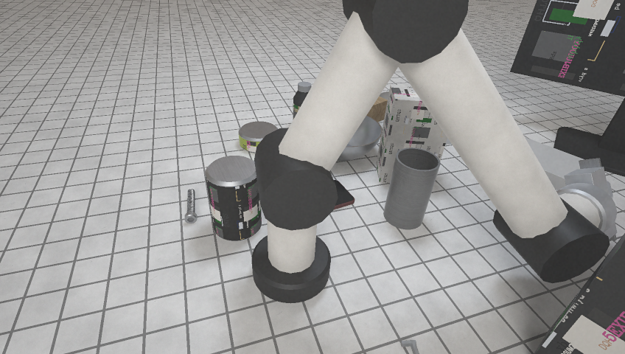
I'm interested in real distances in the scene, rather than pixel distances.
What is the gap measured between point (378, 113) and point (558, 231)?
1.765 feet

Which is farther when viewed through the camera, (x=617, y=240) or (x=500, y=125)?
(x=617, y=240)

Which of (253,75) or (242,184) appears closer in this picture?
(242,184)

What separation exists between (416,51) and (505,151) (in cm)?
13.7

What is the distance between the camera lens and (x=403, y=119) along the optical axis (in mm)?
591

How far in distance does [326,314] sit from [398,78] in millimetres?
899

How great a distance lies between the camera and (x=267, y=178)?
0.349m

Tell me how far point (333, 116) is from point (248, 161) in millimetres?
214

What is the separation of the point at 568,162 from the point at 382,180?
386 mm

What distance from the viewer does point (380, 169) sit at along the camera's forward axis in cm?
65.9

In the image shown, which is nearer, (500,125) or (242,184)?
(500,125)

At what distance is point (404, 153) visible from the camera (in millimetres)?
551

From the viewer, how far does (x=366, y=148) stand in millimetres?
672

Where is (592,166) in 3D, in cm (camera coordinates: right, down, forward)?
(39.7, -1.5, 49.8)

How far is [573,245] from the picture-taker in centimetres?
37.0

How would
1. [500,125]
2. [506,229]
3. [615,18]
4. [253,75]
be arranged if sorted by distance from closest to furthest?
[500,125]
[506,229]
[615,18]
[253,75]

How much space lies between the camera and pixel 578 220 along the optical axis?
1.255ft

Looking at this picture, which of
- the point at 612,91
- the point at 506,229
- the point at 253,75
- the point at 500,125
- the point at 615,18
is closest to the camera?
the point at 500,125

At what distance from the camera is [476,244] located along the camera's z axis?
547 mm

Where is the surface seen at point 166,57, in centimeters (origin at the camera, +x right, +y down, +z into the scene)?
(-49.7, -40.5, 119.7)

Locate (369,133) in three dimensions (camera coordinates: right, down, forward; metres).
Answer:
(0.123, -0.093, 0.758)

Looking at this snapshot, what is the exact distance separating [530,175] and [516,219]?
5.9cm

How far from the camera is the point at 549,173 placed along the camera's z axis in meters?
0.675
